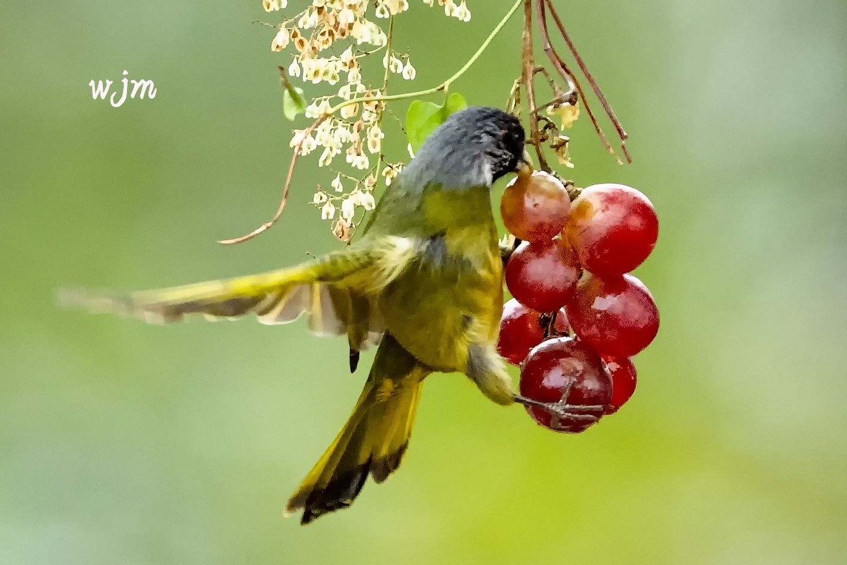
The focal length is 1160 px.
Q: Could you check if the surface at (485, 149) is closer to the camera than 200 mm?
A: No.
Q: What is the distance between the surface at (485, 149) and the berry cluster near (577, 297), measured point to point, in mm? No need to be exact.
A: Measured point to point, the surface at (485, 149) and the berry cluster near (577, 297) are 74 mm apart.
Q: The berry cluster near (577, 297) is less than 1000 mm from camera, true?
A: Yes.
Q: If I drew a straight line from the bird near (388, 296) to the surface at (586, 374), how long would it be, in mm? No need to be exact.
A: Straight-line distance, the bird near (388, 296) to the surface at (586, 374): 94 mm.
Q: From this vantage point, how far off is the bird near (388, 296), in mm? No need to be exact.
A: The camera is separated from the bird near (388, 296) by 485 mm.
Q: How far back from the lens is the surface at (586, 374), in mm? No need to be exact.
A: The distance between the lens and the surface at (586, 374) is 438 mm.
